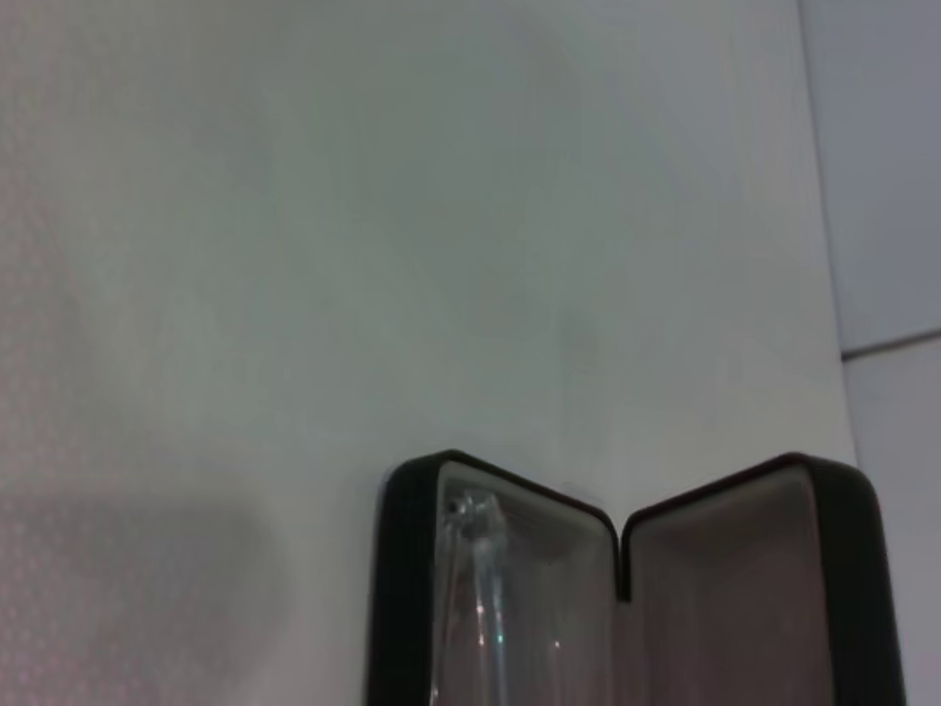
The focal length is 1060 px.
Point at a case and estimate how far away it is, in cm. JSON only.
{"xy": [740, 593], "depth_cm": 20.3}
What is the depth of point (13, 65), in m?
0.160
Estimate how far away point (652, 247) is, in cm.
31.2
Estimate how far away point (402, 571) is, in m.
0.191
